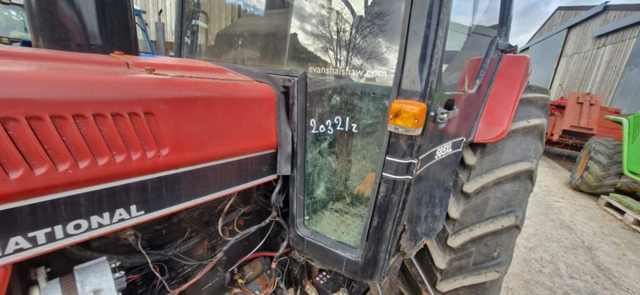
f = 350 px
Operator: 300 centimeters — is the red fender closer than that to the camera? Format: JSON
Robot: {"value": true}
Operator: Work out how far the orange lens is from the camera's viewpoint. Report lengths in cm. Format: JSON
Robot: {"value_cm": 101.1}
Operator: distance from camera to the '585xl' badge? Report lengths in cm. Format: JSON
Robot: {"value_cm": 123.7}
